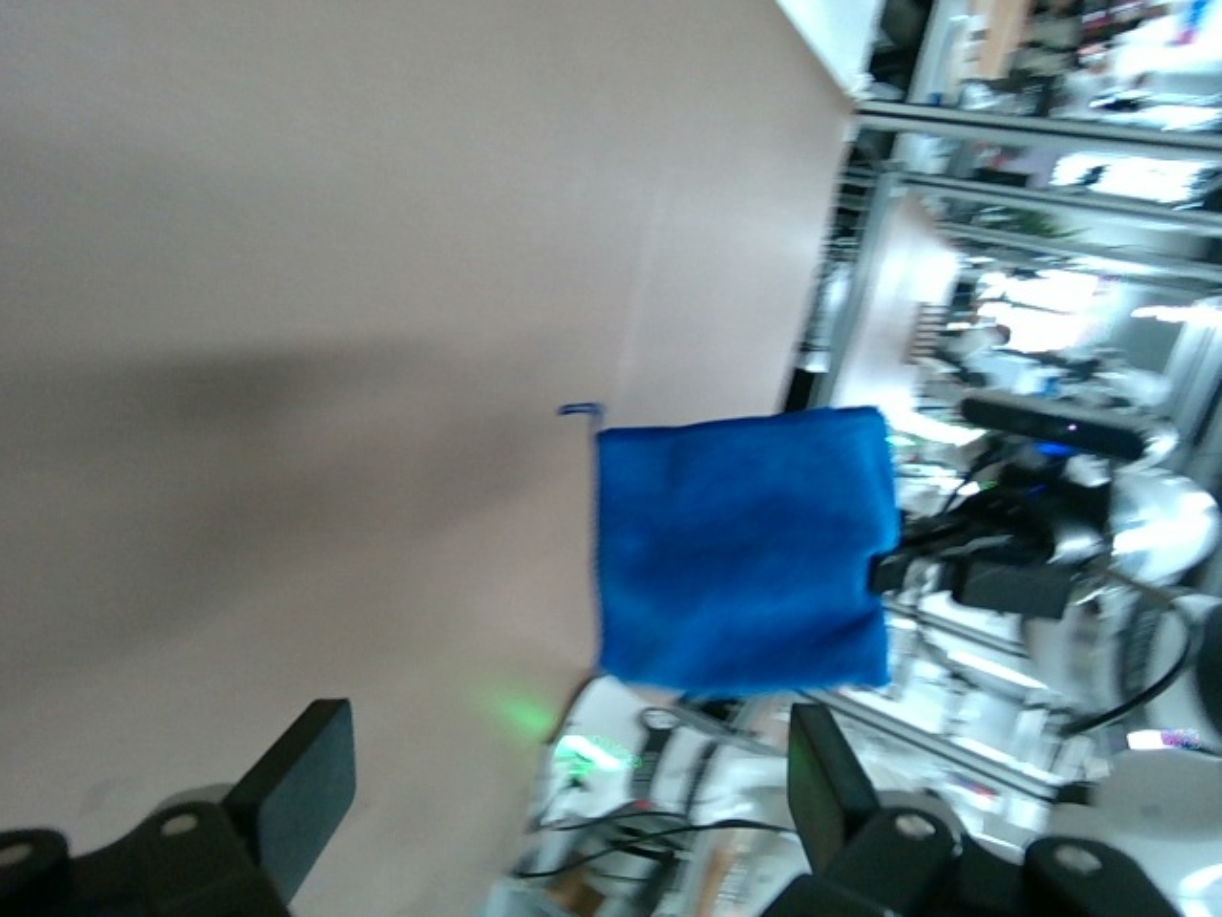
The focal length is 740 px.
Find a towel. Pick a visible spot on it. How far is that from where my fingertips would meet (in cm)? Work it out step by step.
Where the fingertips would meet: pixel (570, 746), depth ≈ 16.4 cm
Towel: pixel (745, 526), depth ≈ 41.1 cm
Ahead = object depth − fingertip depth = 41.1 − 16.4 = 24.7 cm
Right of the fingertips ≈ 8.2 cm
Down from the fingertips ≈ -2.9 cm
Straight-line distance = √(ahead² + right² + down²) = √(24.7² + 8.2² + (-2.9)²) = 26.2 cm
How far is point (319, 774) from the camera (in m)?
0.135
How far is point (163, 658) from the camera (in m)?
0.439
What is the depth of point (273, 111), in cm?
39.8
